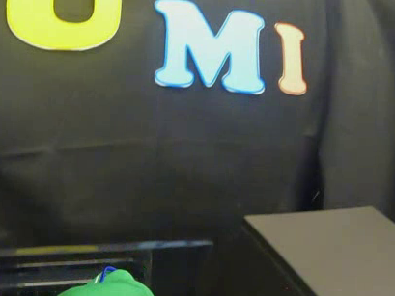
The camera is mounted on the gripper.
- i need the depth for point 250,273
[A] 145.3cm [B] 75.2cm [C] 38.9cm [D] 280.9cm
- [C]
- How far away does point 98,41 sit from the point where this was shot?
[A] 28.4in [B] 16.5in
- [A]
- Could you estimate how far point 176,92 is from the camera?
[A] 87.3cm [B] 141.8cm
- [A]
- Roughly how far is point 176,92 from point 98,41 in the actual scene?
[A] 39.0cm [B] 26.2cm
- [B]
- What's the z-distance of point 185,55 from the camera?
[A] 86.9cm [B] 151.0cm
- [A]
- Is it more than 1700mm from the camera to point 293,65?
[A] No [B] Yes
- [A]
